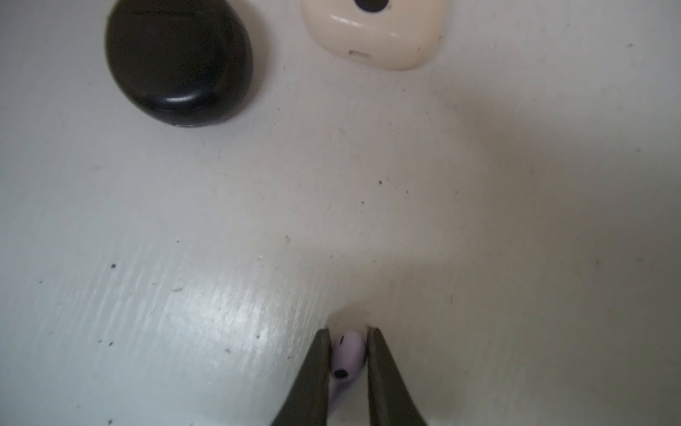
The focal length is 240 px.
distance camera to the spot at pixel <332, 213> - 9.9 cm
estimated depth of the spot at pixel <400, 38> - 8.3 cm
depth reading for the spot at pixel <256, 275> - 9.7 cm
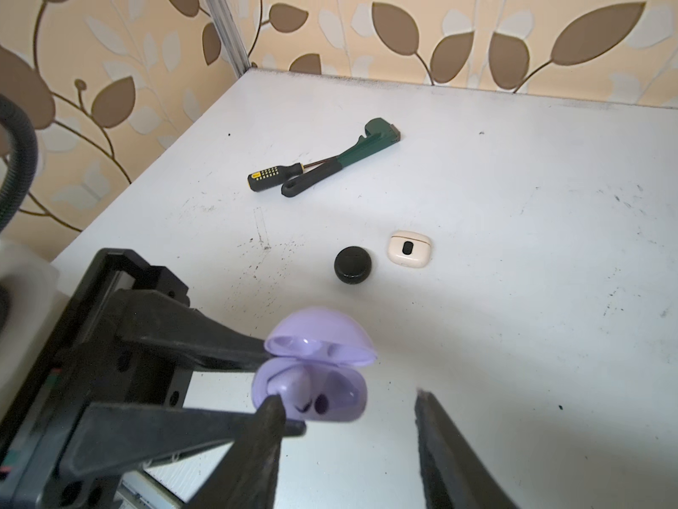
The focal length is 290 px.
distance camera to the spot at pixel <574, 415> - 26.1 cm
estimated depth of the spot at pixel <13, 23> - 42.8 cm
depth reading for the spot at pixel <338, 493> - 26.4 cm
